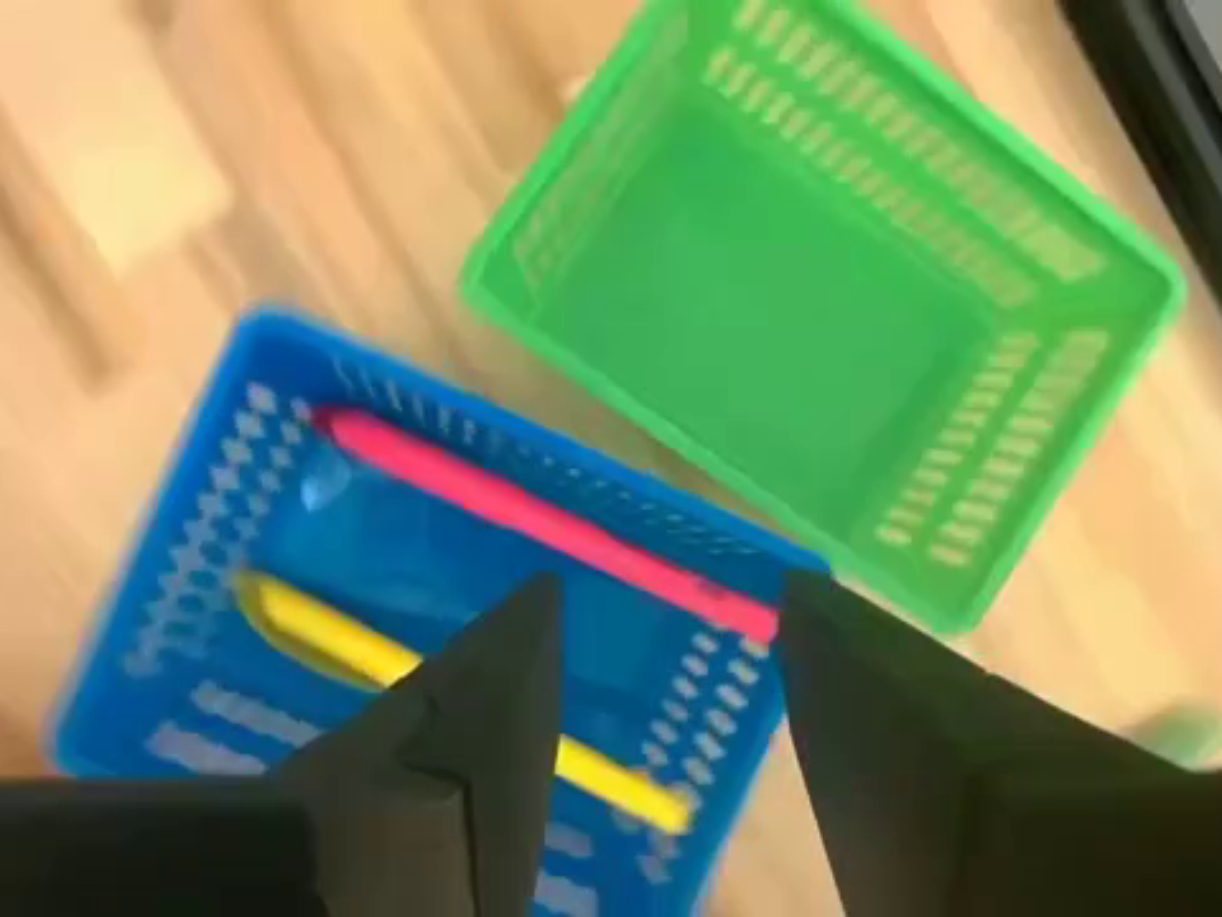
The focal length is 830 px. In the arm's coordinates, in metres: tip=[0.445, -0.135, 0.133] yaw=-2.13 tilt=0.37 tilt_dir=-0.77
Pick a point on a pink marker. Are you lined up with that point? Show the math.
Pink marker: at (530, 518)
Where the gripper would land: (615, 536)
Error right in the picture: about -0.022 m
Error up in the picture: about 0.005 m
Picture right, in the arm's axes = (cos(yaw), sin(yaw)) = (cos(-2.13), sin(-2.13)) = (-0.531, -0.848)
Picture up, in the arm's axes = (-sin(yaw), cos(yaw)) = (0.848, -0.531)
Move = error right * picture right + error up * picture up = -0.022 * (-0.531, -0.848) + 0.005 * (0.848, -0.531) = (0.016, 0.016) m
New position = tip + move = (0.445, -0.135) + (0.016, 0.016) = (0.461, -0.119) m
Length of the move = sqrt(0.016^2 + 0.016^2) = 0.023 m
Lined up (within 0.02 m)? 0.023 >= 0.02, so no
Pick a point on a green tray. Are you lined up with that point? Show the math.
Green tray: at (826, 291)
Where the gripper would land: (615, 536)
Error right in the picture: about 0.069 m
Error up in the picture: about 0.072 m
Picture right, in the arm's axes = (cos(yaw), sin(yaw)) = (cos(-2.13), sin(-2.13)) = (-0.531, -0.848)
Picture up, in the arm's axes = (-sin(yaw), cos(yaw)) = (0.848, -0.531)
Move = error right * picture right + error up * picture up = 0.069 * (-0.531, -0.848) + 0.072 * (0.848, -0.531) = (0.024, -0.097) m
New position = tip + move = (0.445, -0.135) + (0.024, -0.097) = (0.469, -0.232) m
Length of the move = sqrt(0.024^2 + (-0.097)^2) = 0.100 m
Lined up (within 0.02 m)? 0.100 >= 0.02, so no
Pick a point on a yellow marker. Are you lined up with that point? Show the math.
Yellow marker: at (344, 640)
Where the gripper would land: (615, 536)
Error right in the picture: about -0.072 m
Error up in the picture: about -0.028 m
Picture right, in the arm's axes = (cos(yaw), sin(yaw)) = (cos(-2.13), sin(-2.13)) = (-0.531, -0.848)
Picture up, in the arm's axes = (-sin(yaw), cos(yaw)) = (0.848, -0.531)
Move = error right * picture right + error up * picture up = -0.072 * (-0.531, -0.848) + (-0.028) * (0.848, -0.531) = (0.014, 0.076) m
New position = tip + move = (0.445, -0.135) + (0.014, 0.076) = (0.459, -0.059) m
Length of the move = sqrt(0.014^2 + 0.076^2) = 0.077 m
Lined up (within 0.02 m)? 0.077 >= 0.02, so no
